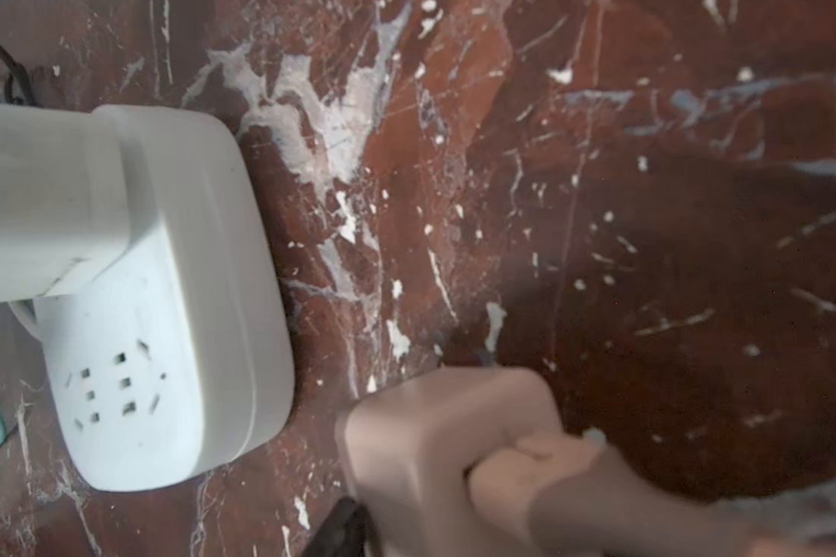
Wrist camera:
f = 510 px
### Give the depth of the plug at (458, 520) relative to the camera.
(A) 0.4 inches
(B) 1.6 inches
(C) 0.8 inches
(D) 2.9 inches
(D)

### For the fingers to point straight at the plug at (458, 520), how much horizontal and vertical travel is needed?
0.0 inches left; 0.8 inches up.

